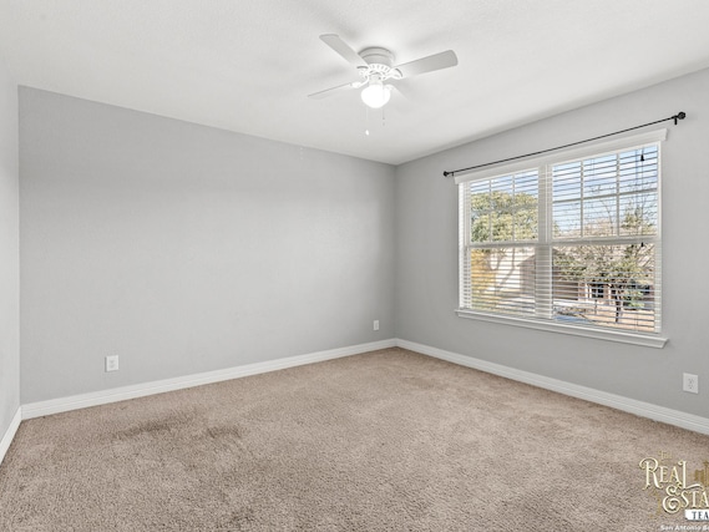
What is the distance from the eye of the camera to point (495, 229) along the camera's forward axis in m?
4.01

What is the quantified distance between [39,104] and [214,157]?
4.24 ft

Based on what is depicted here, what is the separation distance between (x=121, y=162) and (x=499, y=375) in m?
3.92

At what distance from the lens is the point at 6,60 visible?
8.52 feet

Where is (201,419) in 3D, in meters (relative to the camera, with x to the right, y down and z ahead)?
(-1.12, 1.12, 2.93)

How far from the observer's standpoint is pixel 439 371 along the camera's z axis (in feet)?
13.2

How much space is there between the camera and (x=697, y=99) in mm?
2561

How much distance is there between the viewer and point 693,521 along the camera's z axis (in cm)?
169

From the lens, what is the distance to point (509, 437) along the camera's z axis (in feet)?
8.27

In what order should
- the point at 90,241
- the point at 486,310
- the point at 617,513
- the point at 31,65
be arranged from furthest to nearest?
the point at 486,310, the point at 90,241, the point at 31,65, the point at 617,513

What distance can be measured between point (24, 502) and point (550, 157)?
13.7ft

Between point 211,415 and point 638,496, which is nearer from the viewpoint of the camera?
point 638,496

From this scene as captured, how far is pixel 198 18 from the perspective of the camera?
212 centimetres

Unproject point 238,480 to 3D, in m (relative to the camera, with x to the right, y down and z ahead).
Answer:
(-0.61, 1.13, 2.10)

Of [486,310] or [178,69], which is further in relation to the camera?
[486,310]

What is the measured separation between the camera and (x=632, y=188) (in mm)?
2934

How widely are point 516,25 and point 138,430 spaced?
3441 millimetres

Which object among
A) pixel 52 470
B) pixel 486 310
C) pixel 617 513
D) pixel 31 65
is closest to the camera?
pixel 617 513

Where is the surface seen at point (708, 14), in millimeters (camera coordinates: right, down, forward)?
(1832, -1301, 1971)

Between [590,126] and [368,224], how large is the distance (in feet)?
8.43

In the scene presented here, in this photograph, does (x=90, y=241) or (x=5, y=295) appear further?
(x=90, y=241)

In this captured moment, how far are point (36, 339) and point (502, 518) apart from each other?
334 centimetres

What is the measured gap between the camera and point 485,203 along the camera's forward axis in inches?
162
